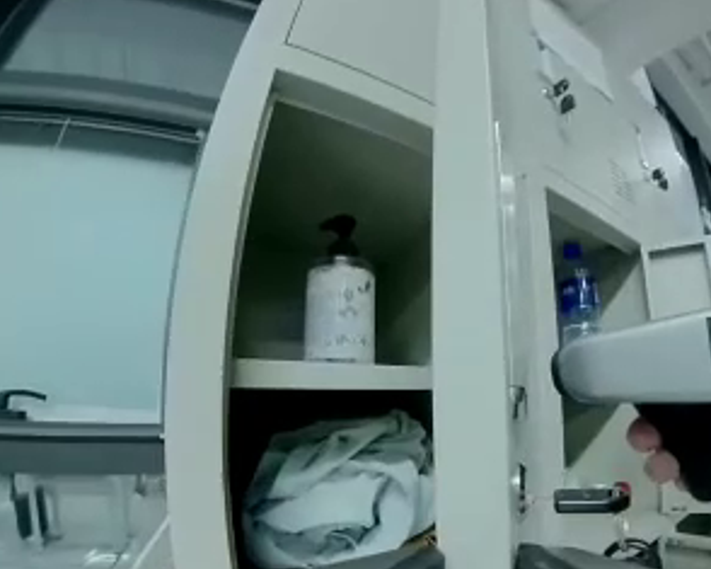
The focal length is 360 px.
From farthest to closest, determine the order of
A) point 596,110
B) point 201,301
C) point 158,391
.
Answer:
point 158,391, point 596,110, point 201,301

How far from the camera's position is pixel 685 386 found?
7.9cm

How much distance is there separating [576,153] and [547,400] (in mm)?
354

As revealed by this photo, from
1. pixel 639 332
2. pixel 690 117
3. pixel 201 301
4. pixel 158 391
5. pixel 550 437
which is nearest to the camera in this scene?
pixel 639 332

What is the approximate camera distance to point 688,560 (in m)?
0.27

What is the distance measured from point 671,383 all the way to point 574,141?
47.8cm

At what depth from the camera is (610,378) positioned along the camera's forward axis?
9.8 centimetres

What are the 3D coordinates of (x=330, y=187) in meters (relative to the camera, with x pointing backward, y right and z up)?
(-0.424, -0.029, 0.106)

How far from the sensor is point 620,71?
2.131ft

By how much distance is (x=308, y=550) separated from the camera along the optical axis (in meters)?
0.31

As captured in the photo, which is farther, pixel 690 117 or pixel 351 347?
pixel 690 117

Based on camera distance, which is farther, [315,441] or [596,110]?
[596,110]

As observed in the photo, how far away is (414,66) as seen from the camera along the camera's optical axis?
354 millimetres

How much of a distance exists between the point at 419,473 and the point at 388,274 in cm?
34.9

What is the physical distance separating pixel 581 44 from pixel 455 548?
2.726 feet

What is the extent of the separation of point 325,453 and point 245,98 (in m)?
0.31

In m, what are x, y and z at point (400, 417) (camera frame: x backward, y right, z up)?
(-0.422, 0.048, -0.159)

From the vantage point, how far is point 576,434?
0.52 metres

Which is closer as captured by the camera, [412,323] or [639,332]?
[639,332]

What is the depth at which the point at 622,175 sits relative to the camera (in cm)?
49.4

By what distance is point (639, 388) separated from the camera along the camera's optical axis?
0.09 metres

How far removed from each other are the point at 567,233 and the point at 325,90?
0.39 metres

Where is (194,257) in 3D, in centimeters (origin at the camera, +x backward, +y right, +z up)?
(-22.9, -9.5, 1.7)
